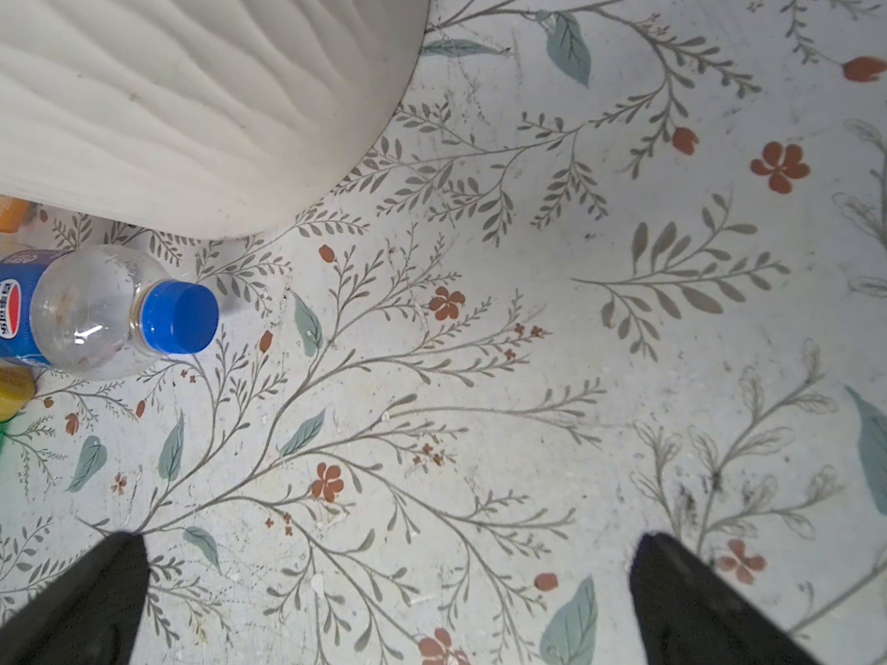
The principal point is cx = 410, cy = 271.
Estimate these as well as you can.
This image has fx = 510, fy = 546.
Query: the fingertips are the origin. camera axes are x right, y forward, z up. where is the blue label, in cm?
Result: (-18.0, 14.5, 4.0)
